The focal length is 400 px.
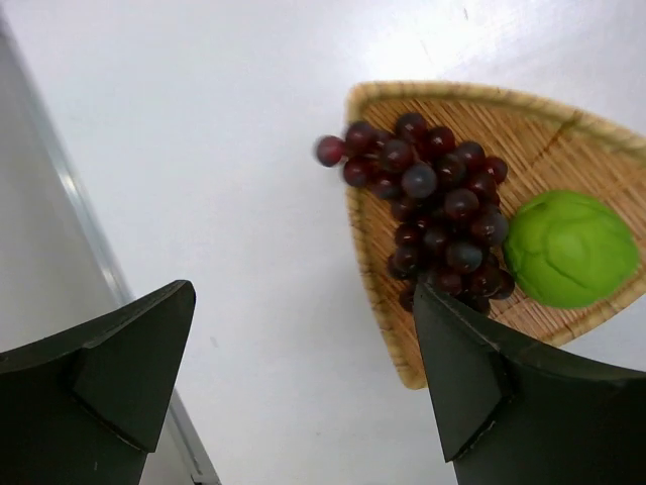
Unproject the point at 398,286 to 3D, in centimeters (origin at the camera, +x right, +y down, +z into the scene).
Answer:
(6.5, 3.2, 31.2)

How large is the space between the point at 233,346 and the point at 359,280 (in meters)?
0.157

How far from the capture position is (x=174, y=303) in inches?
5.21

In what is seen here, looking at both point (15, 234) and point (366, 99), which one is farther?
point (15, 234)

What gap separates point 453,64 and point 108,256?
398mm

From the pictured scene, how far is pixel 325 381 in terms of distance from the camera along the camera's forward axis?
38.2 cm

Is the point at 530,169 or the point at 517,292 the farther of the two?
the point at 517,292

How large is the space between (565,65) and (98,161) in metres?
0.415

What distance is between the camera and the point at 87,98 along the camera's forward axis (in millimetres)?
387

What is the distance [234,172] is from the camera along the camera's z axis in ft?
1.166

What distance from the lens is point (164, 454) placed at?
1.691ft

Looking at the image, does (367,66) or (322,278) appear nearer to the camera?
(367,66)

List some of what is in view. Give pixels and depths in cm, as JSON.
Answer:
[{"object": "tan wicker fruit bowl", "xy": [565, 126], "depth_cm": 24.0}, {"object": "round green fruit", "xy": [571, 249], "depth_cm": 21.6}]

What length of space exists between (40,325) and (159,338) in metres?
0.403

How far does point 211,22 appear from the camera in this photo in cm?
32.6

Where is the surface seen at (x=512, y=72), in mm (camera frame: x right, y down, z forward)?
(134, -118, 267)

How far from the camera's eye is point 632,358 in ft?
0.948

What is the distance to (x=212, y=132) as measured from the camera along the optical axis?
35.2cm
